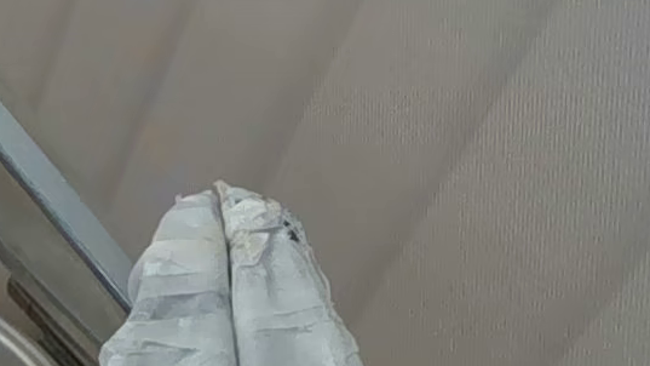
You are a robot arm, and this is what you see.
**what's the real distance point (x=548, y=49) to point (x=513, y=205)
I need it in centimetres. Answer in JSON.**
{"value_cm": 6}

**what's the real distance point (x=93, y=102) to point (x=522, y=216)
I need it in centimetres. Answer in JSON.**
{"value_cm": 23}

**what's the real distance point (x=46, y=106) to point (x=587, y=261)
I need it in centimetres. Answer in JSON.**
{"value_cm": 29}

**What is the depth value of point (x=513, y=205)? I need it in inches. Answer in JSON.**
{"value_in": 13}

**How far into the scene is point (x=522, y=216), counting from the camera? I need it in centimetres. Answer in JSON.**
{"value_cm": 33}

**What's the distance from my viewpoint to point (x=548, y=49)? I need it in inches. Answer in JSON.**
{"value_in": 13}

